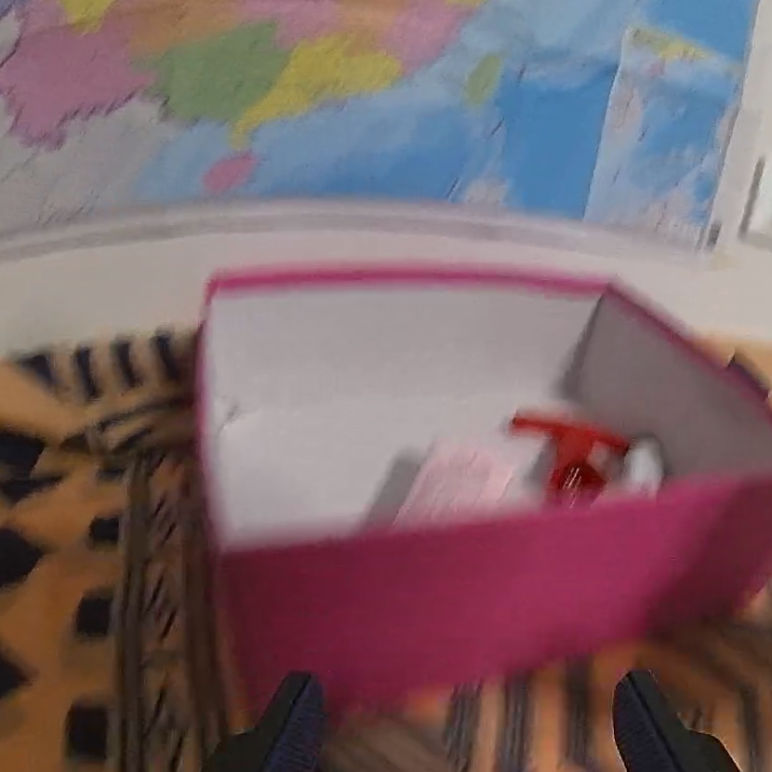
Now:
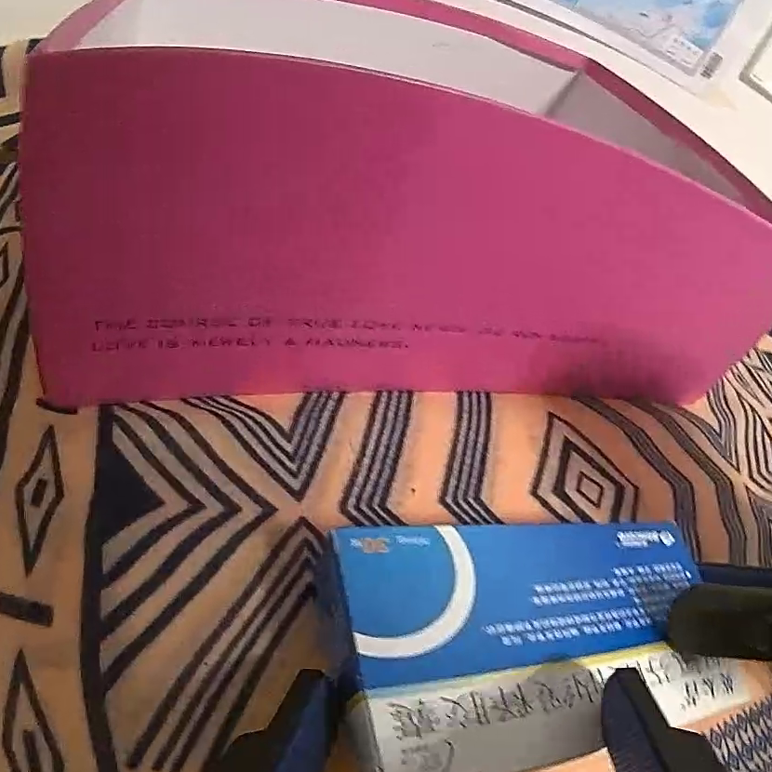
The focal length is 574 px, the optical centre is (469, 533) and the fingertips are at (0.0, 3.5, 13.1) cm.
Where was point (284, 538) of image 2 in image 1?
out of view
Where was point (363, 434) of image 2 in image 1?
[499, 729]
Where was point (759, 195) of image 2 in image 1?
out of view
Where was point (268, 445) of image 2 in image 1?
[432, 750]
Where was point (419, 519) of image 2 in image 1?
out of view
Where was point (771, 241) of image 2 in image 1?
out of view
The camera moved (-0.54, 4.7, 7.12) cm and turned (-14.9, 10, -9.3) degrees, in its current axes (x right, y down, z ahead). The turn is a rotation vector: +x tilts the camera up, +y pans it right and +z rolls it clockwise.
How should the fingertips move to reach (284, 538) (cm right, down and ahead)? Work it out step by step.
In image 1: out of view, so can't triangulate
Estimated depth ≈ 14.4 cm
Right of the camera ≈ -4.8 cm
Down from the camera ≈ 0.1 cm
From the fingertips = (right, down, depth) - fingertips = (-4.8, 0.1, 14.4) - (0.0, 3.5, 13.1) = (-4.8, -3.4, 1.3) cm
Would closing now pinch that exact spot? no
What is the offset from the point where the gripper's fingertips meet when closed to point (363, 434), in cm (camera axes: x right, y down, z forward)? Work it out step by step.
In image 1: (499, 729)
Lens distortion: too large to triangulate
Estimated depth ≈ 17.5 cm
Right of the camera = (x - centre x) × depth / focal length = (363 - 469) × 17.5 / 574 = -3.2 cm
Down from the camera = (y - centre y) × depth / focal length = (434 - 533) × 17.5 / 574 = -3.0 cm
From the fingertips = (right, down, depth) - fingertips = (-3.2, -3.0, 17.5) - (0.0, 3.5, 13.1) = (-3.2, -6.5, 4.4) cm
Would closing now pinch that exact spot? no
